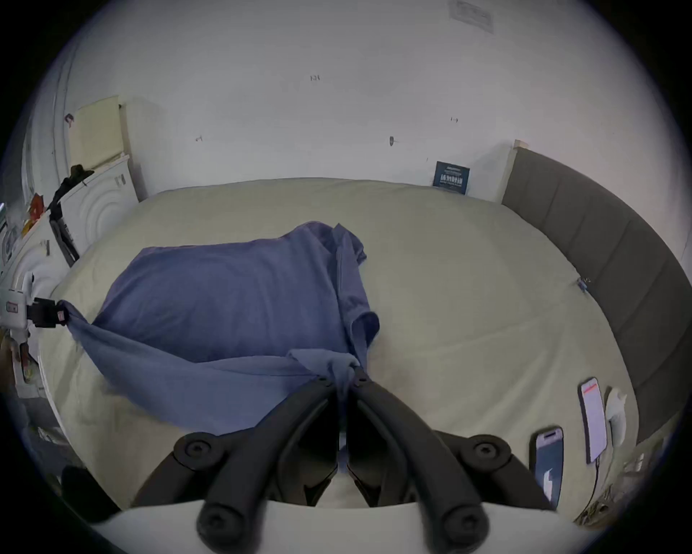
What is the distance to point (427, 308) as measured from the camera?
30.1 cm

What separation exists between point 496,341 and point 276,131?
105.4cm

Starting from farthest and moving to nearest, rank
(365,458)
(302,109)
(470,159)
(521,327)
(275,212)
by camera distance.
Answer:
(470,159)
(302,109)
(275,212)
(521,327)
(365,458)

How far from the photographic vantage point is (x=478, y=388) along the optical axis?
0.666ft

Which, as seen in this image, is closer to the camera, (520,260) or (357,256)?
(357,256)

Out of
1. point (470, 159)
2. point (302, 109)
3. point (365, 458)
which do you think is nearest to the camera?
point (365, 458)

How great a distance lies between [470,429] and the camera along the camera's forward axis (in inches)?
6.57

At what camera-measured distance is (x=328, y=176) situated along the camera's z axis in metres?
0.881

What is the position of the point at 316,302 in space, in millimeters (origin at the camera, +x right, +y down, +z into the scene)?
(-40, 34, 274)

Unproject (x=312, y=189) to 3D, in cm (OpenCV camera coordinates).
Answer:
(-12.2, -32.1, 69.4)

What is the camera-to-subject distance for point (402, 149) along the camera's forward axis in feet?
2.530

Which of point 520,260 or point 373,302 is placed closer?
point 373,302

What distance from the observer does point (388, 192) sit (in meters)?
0.686

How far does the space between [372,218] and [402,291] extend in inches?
10.42

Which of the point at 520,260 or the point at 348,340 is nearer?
the point at 348,340

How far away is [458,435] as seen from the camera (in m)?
0.164

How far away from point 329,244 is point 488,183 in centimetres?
97.7

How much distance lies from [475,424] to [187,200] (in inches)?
44.30

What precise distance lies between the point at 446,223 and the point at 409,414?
1.867ft

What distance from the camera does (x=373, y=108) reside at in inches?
26.04

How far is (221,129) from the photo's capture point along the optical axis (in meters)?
0.711

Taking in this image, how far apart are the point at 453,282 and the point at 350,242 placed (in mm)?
202

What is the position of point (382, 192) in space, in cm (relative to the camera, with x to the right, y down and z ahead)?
(13.2, -30.4, 68.5)
